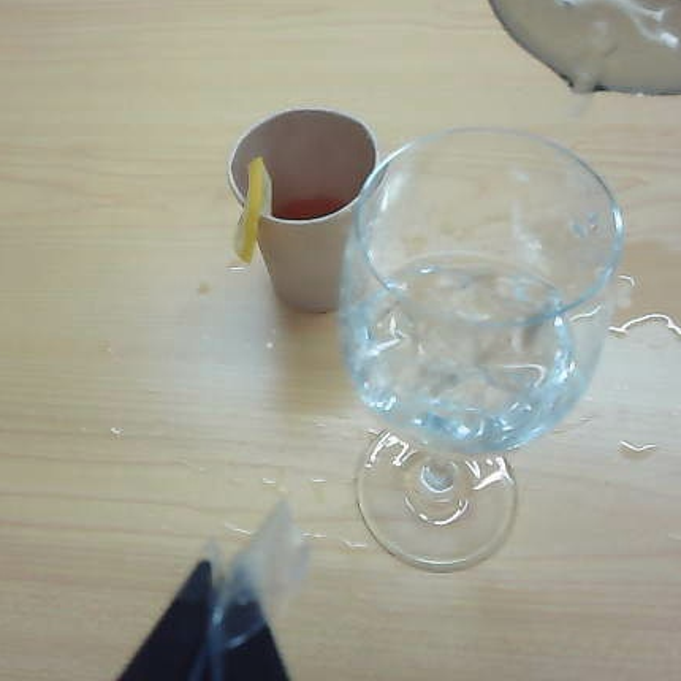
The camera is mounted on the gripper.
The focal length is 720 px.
What distance is the beige paper cup at column 308, row 206 from the robot's fingertips in inches? A rough figure will do. Write numbers in words.
=> Thirteen inches
